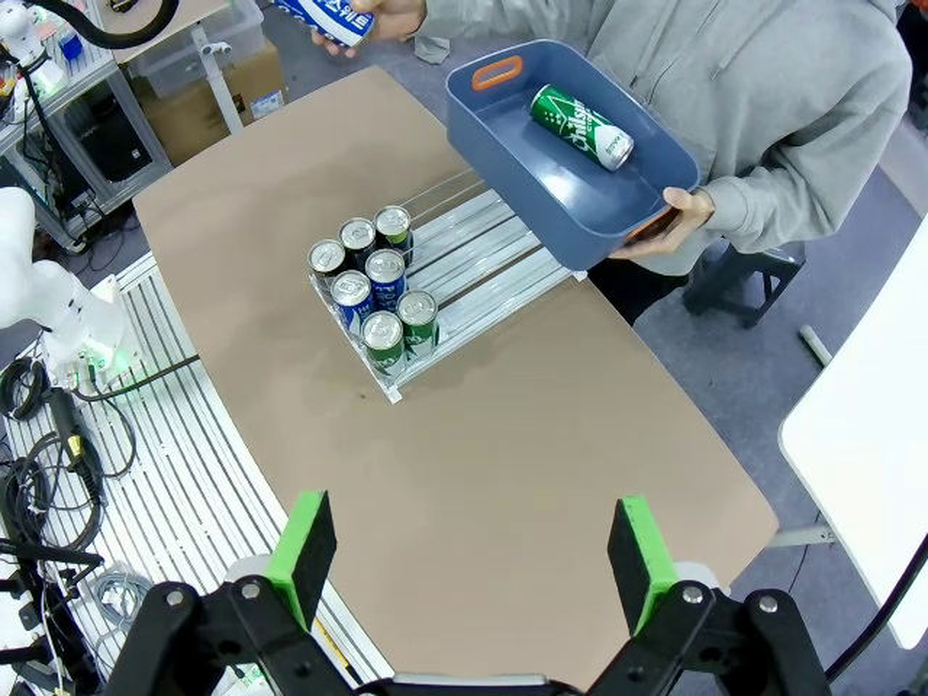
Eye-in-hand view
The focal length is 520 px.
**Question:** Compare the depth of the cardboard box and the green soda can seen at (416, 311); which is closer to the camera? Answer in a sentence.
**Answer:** The nearer one is the green soda can.

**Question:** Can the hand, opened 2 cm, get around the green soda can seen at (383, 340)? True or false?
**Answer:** False

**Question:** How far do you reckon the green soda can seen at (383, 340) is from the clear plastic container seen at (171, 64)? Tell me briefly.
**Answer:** roughly 172.2 cm

